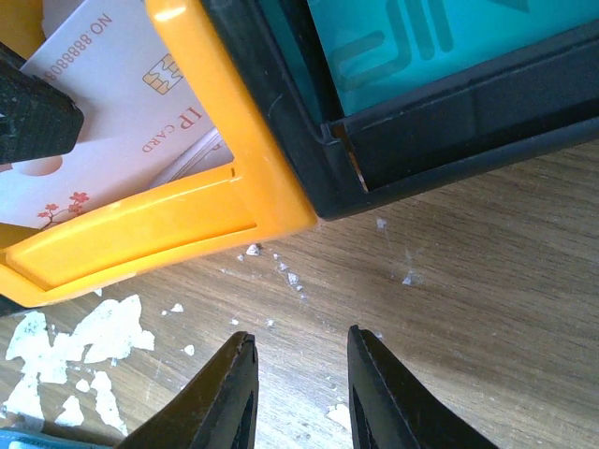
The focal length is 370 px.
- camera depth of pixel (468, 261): 0.119 m.
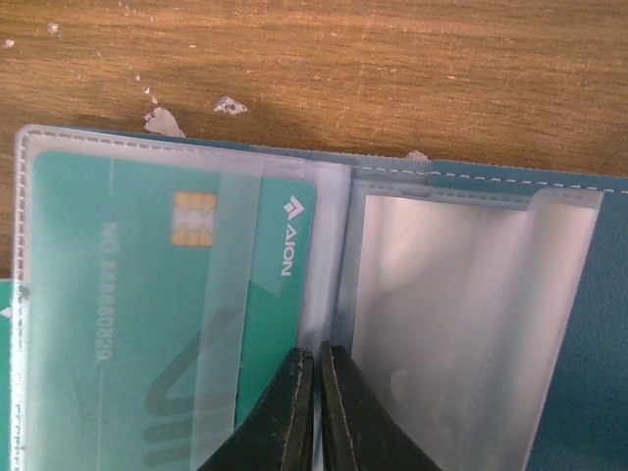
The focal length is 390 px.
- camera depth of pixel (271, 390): 0.071 m.
